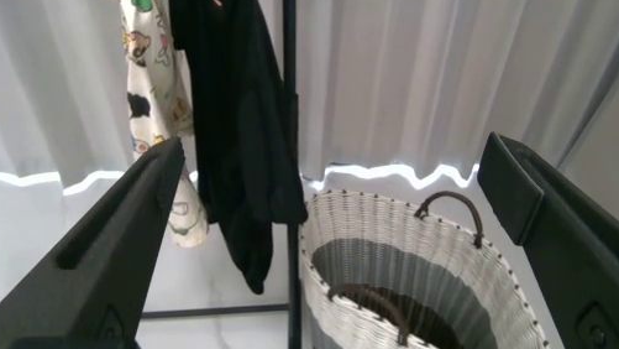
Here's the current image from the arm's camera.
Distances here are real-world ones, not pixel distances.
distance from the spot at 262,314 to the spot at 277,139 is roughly 0.825 meters
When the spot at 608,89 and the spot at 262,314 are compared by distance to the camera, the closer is the spot at 262,314.
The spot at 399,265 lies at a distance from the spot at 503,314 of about 0.281 meters.
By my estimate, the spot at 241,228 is 0.740 meters from the camera.
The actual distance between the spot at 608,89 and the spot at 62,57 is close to 1.976 meters.
